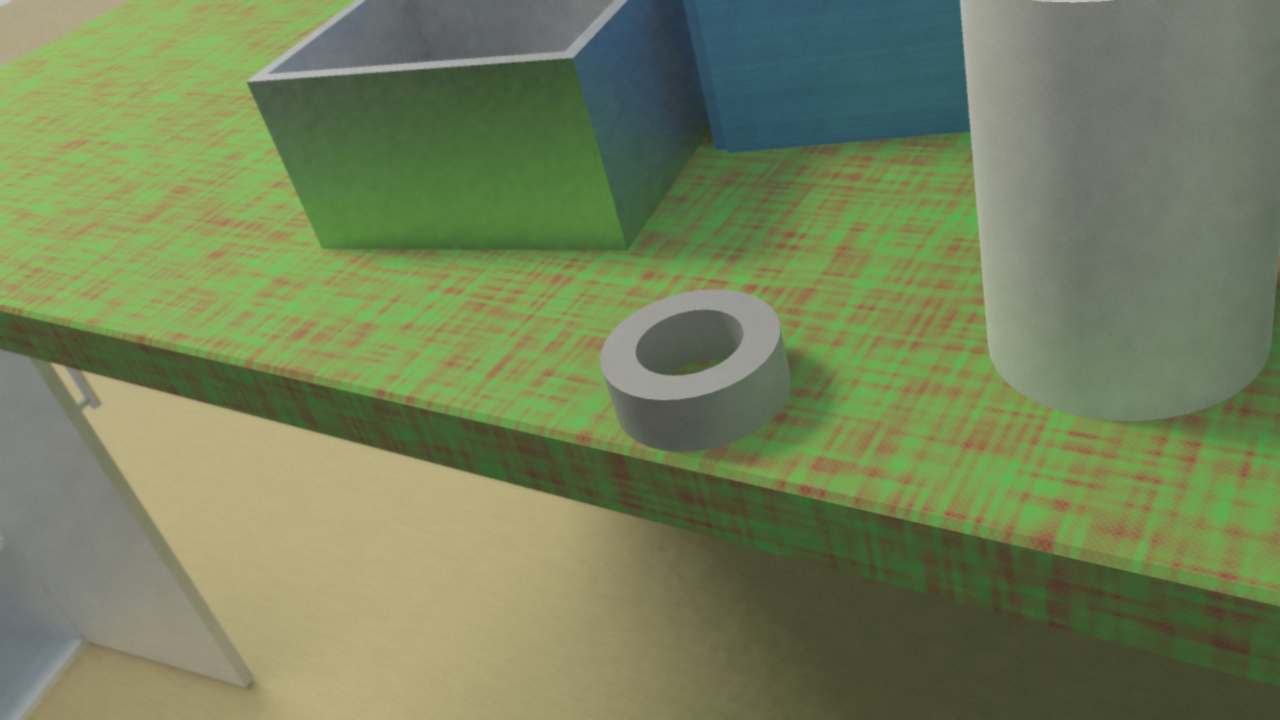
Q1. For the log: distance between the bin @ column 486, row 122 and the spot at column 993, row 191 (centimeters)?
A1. 19.6cm

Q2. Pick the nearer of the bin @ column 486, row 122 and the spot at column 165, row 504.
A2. the bin @ column 486, row 122

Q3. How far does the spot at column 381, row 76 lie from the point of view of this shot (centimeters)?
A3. 42.6cm

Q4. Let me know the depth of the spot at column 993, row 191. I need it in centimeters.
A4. 29.2cm

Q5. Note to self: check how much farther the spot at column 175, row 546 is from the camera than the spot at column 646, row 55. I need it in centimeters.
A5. 107.5cm

